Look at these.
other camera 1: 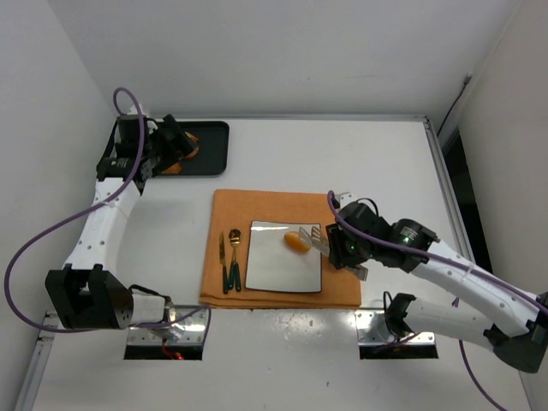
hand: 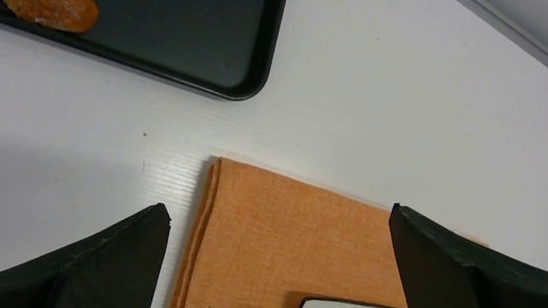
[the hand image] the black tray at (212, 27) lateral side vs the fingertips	left
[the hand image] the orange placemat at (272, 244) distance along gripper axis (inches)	4.7
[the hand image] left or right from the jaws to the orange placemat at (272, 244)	left
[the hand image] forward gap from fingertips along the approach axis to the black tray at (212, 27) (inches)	11.0
